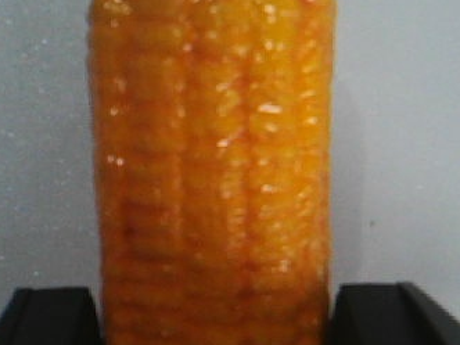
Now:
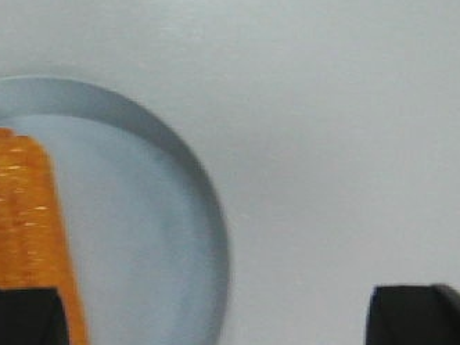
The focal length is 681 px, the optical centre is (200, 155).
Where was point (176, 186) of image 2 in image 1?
out of view
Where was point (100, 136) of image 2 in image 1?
out of view
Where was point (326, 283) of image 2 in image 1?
out of view
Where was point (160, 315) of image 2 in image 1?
out of view
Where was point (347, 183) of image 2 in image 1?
out of view
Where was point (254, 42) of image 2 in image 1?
out of view
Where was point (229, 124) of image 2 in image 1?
out of view
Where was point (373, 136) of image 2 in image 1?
out of view
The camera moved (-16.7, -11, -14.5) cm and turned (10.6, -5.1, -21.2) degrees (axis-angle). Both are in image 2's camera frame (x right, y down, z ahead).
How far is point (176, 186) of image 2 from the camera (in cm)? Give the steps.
Same point in image 1: out of view, so can't triangulate
Depth by eye ≈ 31.7 cm
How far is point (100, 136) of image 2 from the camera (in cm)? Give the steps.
Same point in image 1: out of view, so can't triangulate
Depth by eye ≈ 32.3 cm
